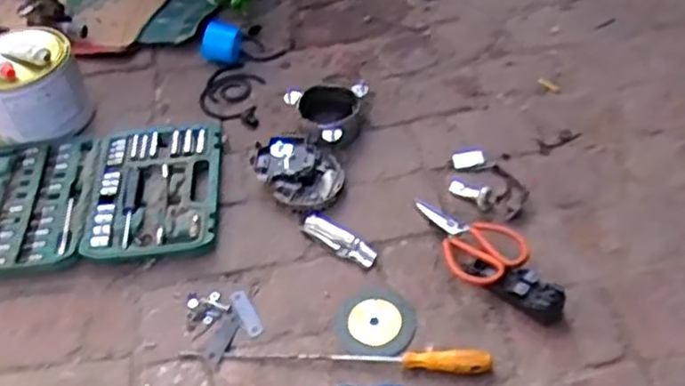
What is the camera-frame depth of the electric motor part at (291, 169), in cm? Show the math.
Opposite edges: (254, 172), (344, 172)
Actual size parallel to the image plane ≈ 13.8 cm
Size in the image = 344 - 254 = 90 px
Focal length ≈ 710 px
Distance = focal length · actual size / size in the image = 710 · 13.8 / 90 = 108.9 cm
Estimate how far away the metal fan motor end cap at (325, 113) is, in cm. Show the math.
Opposite edges: (285, 92), (368, 92)
Actual size parallel to the image plane ≈ 13.4 cm
Size in the image = 368 - 285 = 83 px
Distance = focal length · actual size / size in the image = 710 · 13.4 / 83 = 114.6 cm
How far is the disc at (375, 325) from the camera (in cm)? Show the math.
Opposite edges: (333, 323), (417, 323)
Actual size parallel to the image plane ≈ 10.9 cm
Size in the image = 417 - 333 = 84 px
Distance = focal length · actual size / size in the image = 710 · 10.9 / 84 = 92.1 cm
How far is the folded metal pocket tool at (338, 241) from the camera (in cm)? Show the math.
Opposite edges: (304, 219), (374, 263)
Actual size parallel to the image plane ≈ 11.8 cm
Size in the image = √((374 - 304)² + (263 - 219)²) = 83 px
Distance = focal length · actual size / size in the image = 710 · 11.8 / 83 = 100.9 cm
